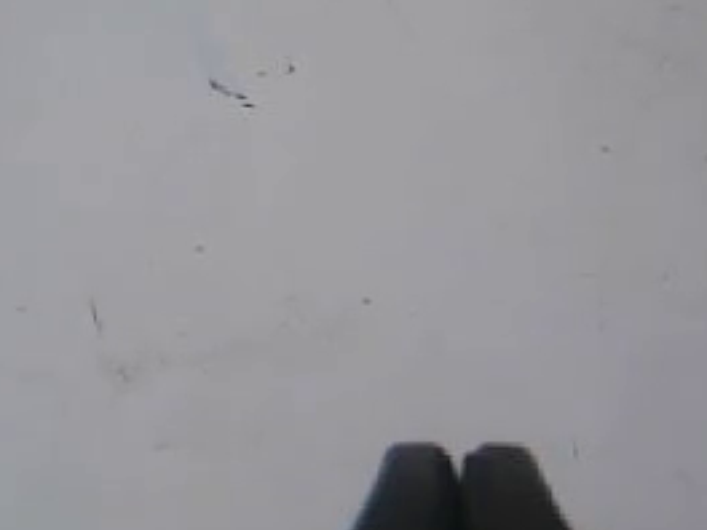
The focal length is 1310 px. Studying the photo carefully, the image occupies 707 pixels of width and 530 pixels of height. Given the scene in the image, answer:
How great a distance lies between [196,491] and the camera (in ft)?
0.627

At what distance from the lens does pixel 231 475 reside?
193 millimetres

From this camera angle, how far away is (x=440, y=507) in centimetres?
10.3

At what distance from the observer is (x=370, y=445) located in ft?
0.654

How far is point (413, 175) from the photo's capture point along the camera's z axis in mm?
235

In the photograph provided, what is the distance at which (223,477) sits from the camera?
0.193 metres

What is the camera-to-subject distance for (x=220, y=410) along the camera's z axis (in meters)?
0.201

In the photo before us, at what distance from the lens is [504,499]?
0.350ft
